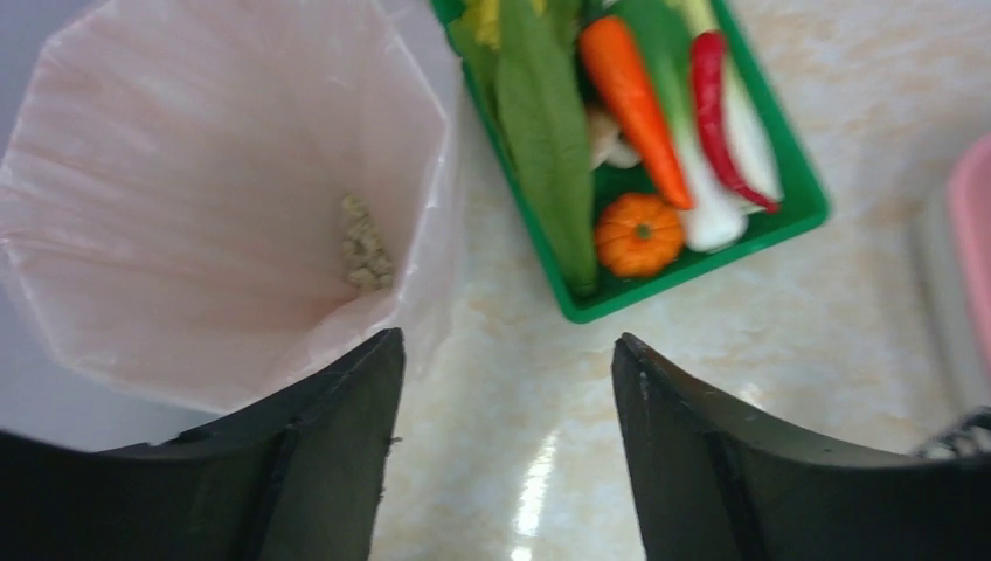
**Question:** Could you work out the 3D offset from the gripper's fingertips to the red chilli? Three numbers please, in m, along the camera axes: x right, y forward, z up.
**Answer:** (0.171, 0.264, 0.214)

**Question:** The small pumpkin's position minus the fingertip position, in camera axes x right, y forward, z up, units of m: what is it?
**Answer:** (0.118, 0.294, 0.065)

